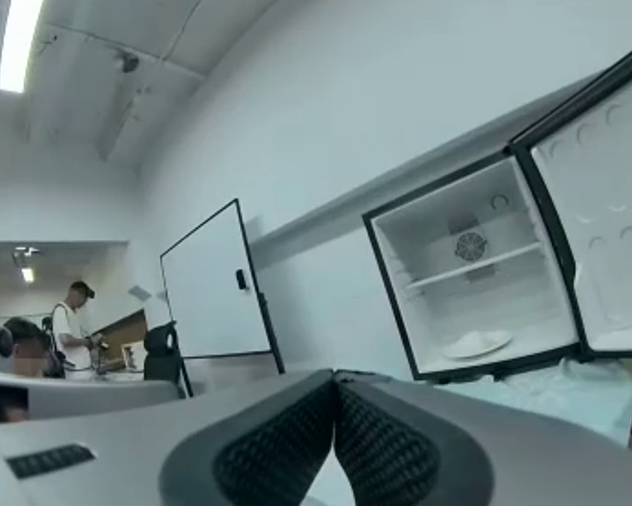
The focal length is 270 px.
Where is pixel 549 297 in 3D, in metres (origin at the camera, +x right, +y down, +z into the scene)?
(0.618, 0.128, 0.591)

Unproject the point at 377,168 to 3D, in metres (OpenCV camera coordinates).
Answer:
(0.288, -0.396, 1.225)

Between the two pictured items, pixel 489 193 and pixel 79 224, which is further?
pixel 79 224

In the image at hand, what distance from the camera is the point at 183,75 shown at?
2.124 metres

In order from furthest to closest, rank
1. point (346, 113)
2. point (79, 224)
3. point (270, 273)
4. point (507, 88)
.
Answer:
point (79, 224), point (270, 273), point (346, 113), point (507, 88)

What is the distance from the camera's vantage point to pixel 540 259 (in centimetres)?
61.9

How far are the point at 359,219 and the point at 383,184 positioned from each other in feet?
0.776

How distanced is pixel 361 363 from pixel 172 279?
5.727 ft

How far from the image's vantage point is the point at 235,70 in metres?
1.901

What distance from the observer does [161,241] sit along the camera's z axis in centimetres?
280.6

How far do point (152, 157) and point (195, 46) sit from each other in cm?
162.6

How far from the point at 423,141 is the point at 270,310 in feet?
4.842

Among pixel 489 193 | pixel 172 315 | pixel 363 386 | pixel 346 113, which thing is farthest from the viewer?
pixel 172 315

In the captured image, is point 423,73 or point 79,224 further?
point 79,224

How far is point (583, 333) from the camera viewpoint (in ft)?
1.216

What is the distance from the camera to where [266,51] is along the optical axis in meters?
1.675

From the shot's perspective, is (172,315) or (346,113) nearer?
(346,113)

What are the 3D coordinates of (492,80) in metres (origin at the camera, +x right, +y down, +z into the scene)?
(0.712, -0.696, 0.868)

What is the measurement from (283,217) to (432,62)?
3.725ft

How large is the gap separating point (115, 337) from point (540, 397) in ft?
17.587

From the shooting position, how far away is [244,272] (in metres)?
1.597

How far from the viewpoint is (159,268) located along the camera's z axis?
3.127 metres

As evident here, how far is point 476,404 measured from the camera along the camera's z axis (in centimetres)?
7.0
